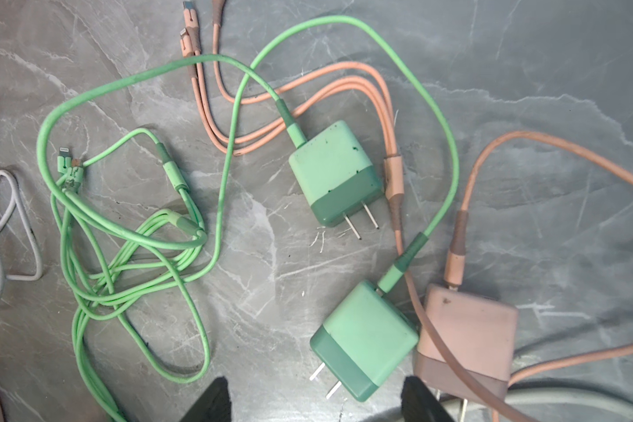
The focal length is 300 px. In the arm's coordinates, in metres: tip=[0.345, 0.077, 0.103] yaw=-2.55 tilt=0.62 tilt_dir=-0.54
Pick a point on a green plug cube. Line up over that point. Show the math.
Green plug cube: at (365, 338)
Going straight down, the gripper lands at: (348, 335)
Gap right in the image ≈ 0.009 m
Gap up in the image ≈ -0.001 m
Image right, in the arm's axes = (cos(yaw), sin(yaw)) = (cos(-2.55), sin(-2.55)) = (-0.830, -0.558)
Image up, in the arm's axes = (-sin(yaw), cos(yaw)) = (0.558, -0.830)
Move = gap right × image right + gap up × image up = 0.009 × (-0.830, -0.558) + (-0.001) × (0.558, -0.830) = (-0.008, -0.004) m
Goal = tip + move = (0.345, 0.077) + (-0.008, -0.004) = (0.337, 0.073) m
Distance to move = √((-0.008)² + (-0.004)²) = 0.009 m
Lined up before moving (within 0.02 m)? 0.009 < 0.02, so yes
